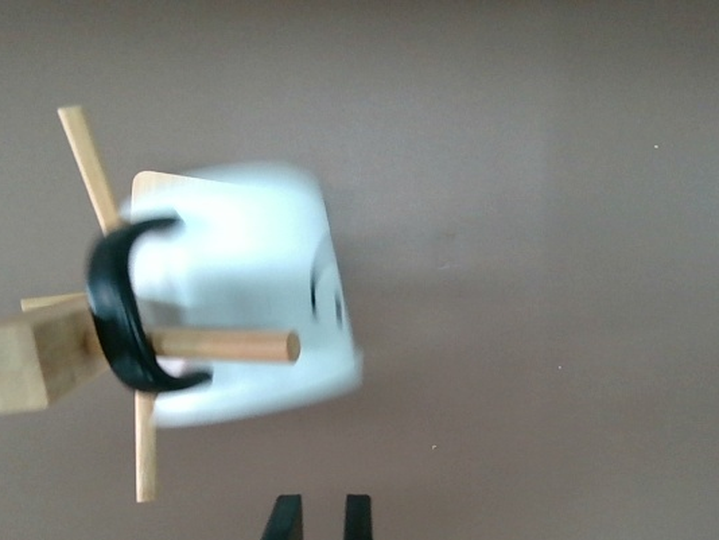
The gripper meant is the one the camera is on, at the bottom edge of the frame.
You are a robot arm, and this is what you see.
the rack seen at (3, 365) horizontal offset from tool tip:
4 inches to the left
